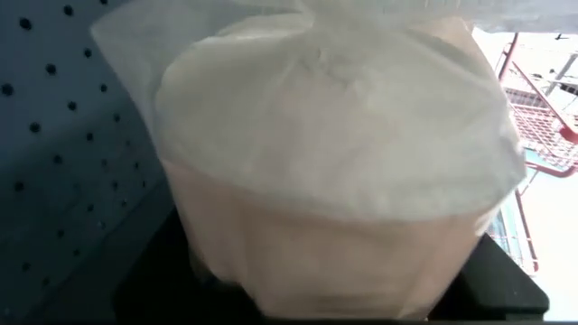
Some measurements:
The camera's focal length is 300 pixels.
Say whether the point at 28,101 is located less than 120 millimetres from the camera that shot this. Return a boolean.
False

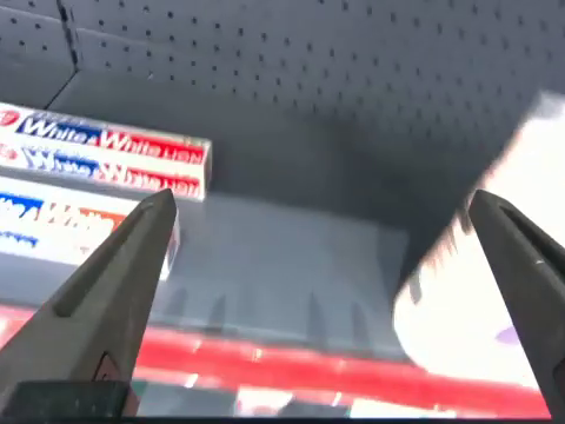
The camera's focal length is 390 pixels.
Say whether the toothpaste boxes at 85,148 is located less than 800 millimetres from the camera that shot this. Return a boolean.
True

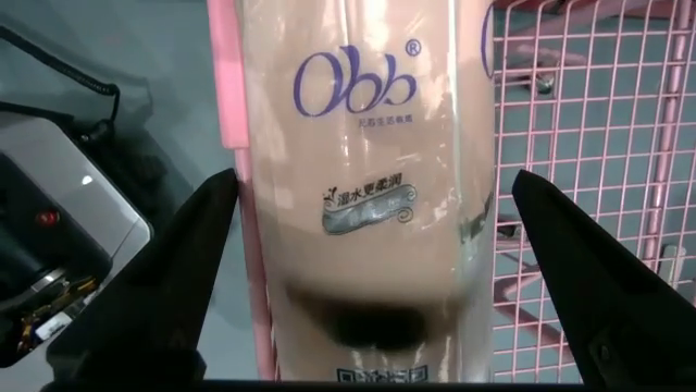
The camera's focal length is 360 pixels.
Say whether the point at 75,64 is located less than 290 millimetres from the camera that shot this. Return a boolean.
False

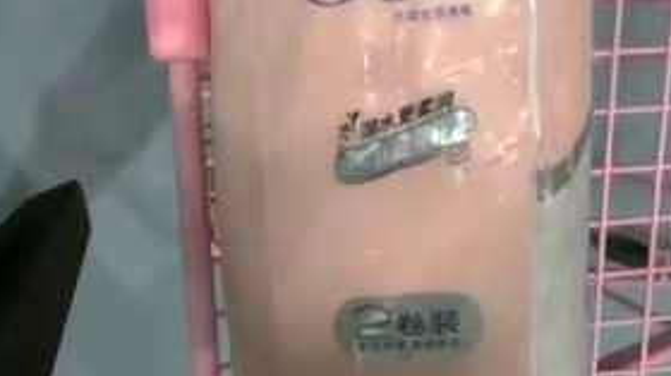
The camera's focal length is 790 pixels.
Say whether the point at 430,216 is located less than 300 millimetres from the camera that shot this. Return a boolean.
True

